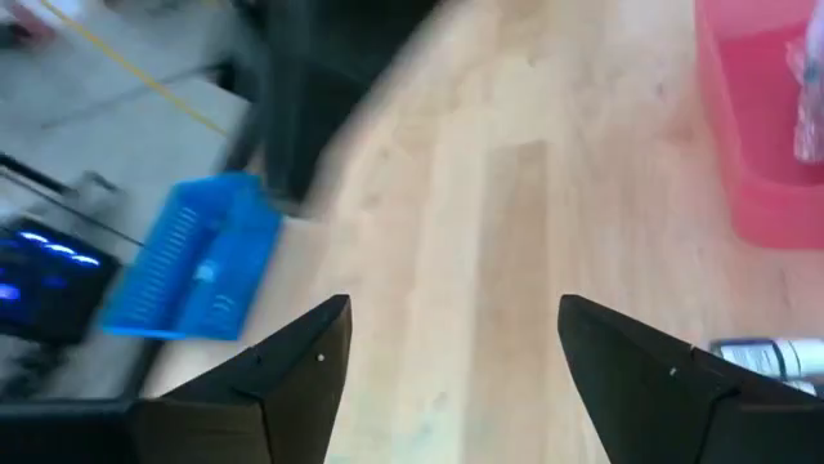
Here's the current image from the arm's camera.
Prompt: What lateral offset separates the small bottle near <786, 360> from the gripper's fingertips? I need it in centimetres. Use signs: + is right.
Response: +15.5

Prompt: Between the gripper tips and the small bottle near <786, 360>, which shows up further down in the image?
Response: the small bottle near <786, 360>

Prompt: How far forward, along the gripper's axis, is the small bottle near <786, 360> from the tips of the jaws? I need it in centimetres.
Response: 5.9

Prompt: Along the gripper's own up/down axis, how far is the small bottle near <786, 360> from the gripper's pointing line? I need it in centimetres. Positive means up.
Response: -6.0

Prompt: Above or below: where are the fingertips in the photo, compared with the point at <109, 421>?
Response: above

